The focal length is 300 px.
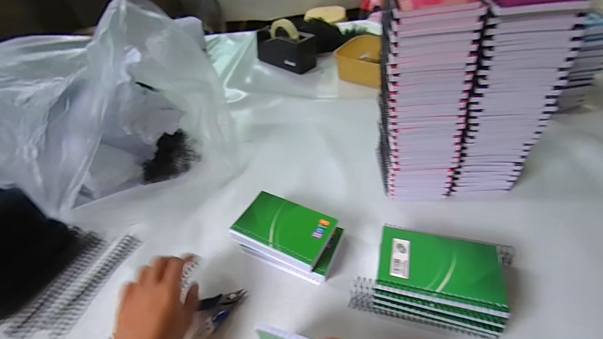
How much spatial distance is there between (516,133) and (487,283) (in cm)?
20.7

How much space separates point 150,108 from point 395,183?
18.20 inches

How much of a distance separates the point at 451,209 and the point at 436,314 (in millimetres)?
194

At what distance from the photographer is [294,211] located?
0.431 meters

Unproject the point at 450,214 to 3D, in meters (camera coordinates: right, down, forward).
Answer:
(0.231, 0.071, 0.466)

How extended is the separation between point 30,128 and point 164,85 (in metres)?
0.260

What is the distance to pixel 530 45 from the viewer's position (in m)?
0.327

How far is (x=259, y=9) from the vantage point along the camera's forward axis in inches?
82.74

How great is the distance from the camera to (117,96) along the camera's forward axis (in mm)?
512

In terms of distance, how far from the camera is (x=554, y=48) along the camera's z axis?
0.323m

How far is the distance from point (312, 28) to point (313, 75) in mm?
217

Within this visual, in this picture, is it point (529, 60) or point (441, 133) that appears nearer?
point (529, 60)

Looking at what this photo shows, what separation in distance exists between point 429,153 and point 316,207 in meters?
0.192

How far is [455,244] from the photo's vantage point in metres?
0.357

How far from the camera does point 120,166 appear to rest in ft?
1.828

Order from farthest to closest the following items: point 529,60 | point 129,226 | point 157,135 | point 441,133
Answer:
point 157,135, point 129,226, point 441,133, point 529,60

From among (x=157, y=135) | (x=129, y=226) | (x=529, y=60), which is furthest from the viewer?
(x=157, y=135)

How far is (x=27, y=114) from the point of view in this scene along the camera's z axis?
0.366 meters

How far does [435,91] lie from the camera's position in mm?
362

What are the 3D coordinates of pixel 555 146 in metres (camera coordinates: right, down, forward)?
(0.450, -0.040, 0.536)

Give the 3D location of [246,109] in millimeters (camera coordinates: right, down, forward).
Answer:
(-142, -155, 778)

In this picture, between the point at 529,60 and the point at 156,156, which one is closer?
the point at 529,60

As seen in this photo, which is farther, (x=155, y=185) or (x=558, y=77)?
(x=155, y=185)
